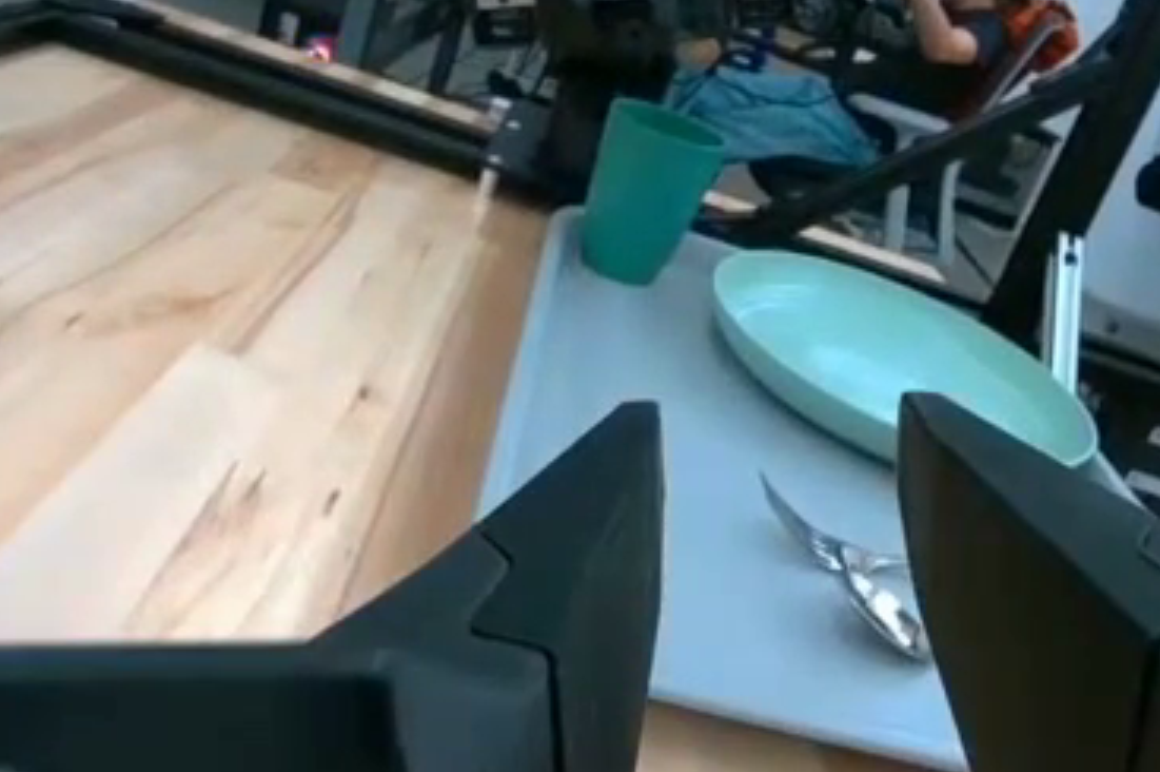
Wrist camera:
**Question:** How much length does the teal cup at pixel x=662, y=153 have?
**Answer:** 11.6 centimeters end to end.

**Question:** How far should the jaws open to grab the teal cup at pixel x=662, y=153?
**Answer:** Around 6.9 centimeters across.

